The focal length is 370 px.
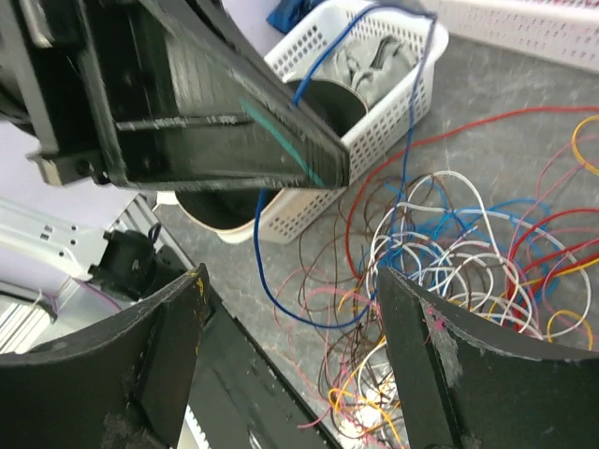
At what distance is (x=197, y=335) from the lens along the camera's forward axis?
0.13 m

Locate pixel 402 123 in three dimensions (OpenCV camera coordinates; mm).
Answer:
(132, -128, 457)

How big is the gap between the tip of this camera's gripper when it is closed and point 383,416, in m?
0.27

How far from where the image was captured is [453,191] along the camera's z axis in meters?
0.42

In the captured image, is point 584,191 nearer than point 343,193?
Yes

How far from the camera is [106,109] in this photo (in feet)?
0.41

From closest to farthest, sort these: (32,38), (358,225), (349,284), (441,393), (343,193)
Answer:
1. (441,393)
2. (32,38)
3. (349,284)
4. (358,225)
5. (343,193)

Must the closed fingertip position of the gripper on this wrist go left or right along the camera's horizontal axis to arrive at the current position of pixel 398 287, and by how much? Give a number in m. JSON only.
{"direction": "right", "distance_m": 0.035}

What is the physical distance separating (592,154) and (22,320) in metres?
1.00

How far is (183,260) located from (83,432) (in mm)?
567

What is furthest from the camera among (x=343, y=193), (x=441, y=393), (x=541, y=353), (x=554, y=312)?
(x=343, y=193)

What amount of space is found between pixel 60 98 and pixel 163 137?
35 mm

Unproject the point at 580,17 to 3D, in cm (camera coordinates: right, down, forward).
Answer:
(23.4, -17.2, 30.0)

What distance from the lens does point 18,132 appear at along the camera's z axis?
2.062 ft

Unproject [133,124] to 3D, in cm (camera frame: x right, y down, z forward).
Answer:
(-5.8, -3.5, 12.7)

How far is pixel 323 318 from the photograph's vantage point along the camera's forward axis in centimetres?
43.2

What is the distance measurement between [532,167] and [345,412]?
1.054 feet

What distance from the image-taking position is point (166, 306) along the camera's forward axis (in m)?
0.10

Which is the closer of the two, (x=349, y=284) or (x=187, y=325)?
(x=187, y=325)

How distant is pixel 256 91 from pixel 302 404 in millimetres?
374

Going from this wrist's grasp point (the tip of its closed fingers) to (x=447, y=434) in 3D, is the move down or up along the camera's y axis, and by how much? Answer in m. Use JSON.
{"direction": "down", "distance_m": 0.027}

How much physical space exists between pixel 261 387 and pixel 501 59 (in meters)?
0.51

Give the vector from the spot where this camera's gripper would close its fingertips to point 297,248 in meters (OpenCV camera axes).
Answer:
(0.001, 0.011, 0.351)

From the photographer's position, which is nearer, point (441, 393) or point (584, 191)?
point (441, 393)

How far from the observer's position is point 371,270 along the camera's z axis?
426 millimetres

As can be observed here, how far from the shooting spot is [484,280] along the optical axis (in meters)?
0.36

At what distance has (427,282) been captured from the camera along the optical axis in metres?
0.39
